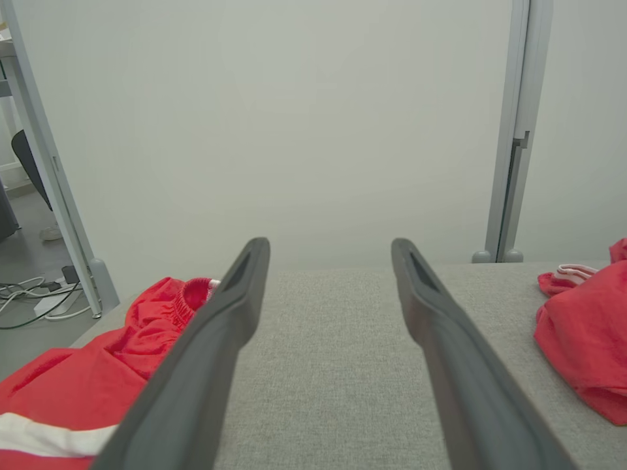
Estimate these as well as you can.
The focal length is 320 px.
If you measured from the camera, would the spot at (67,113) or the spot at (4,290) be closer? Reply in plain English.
Looking at the spot at (67,113) and the spot at (4,290), the camera sits closer to the spot at (67,113).

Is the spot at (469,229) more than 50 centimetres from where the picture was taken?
Yep.

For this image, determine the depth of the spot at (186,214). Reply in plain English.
In camera coordinates, the spot at (186,214) has a depth of 78.0 centimetres.

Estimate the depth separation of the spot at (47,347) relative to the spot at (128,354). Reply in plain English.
The range offset of the spot at (47,347) beyond the spot at (128,354) is 69.5 centimetres.

